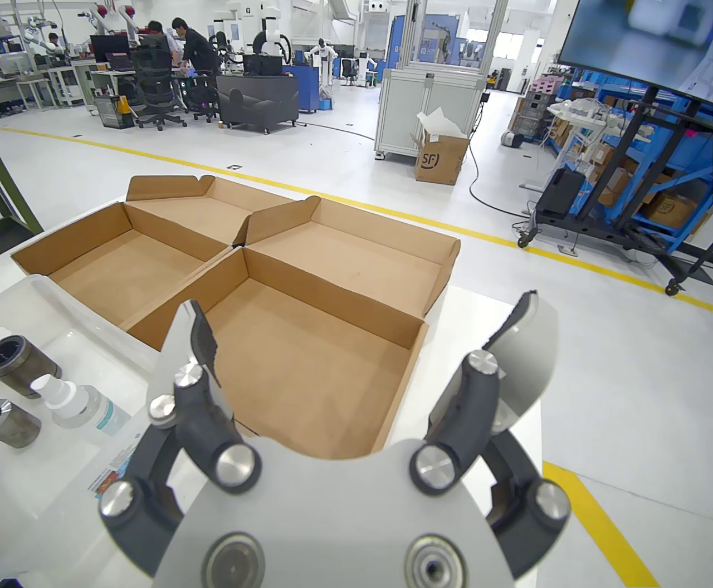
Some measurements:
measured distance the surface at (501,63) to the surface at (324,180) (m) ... 4.88
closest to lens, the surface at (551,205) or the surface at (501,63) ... surface at (551,205)
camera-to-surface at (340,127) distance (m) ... 3.62
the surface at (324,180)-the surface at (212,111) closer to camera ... surface at (324,180)
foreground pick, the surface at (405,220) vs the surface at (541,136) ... surface at (405,220)
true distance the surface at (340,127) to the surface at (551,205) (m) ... 2.88
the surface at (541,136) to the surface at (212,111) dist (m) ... 4.75
